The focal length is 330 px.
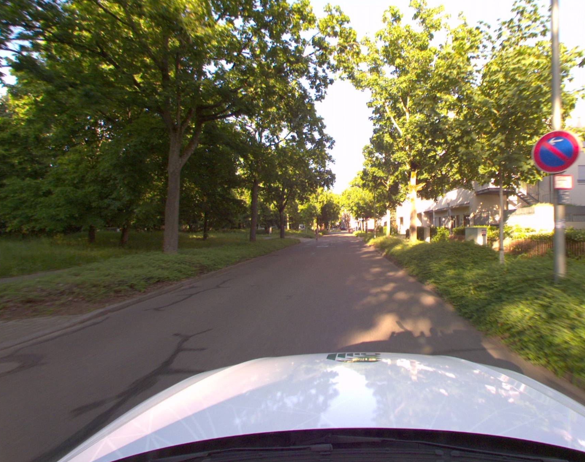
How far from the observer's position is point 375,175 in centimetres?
2792

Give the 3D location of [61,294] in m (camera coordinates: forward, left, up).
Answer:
(7.54, 4.51, -1.27)

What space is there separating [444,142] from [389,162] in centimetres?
2215

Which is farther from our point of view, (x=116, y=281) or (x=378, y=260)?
(x=378, y=260)

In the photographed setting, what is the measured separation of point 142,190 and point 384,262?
11.8 metres

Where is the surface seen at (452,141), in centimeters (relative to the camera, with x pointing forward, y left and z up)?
(778, -409, 224)

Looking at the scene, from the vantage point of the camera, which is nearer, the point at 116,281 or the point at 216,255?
the point at 116,281

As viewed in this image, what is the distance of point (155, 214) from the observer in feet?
65.8

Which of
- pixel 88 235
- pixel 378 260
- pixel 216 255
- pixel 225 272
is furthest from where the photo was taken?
pixel 88 235

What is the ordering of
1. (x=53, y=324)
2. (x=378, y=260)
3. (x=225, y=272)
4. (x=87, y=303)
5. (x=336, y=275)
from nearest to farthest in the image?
(x=53, y=324)
(x=87, y=303)
(x=336, y=275)
(x=225, y=272)
(x=378, y=260)

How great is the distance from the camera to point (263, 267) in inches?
549

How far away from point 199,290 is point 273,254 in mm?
12430

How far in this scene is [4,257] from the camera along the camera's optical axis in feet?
42.8

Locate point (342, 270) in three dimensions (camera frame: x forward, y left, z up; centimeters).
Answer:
(1155, -185, -138)

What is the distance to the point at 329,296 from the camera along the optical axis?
23.6 ft

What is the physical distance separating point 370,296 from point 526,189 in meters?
23.8

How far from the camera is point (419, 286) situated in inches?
314

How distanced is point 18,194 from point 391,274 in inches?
713

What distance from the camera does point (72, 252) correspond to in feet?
50.1

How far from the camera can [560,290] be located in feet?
12.4

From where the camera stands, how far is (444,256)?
9.37 metres

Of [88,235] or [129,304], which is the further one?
[88,235]

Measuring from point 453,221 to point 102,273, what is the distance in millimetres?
32125
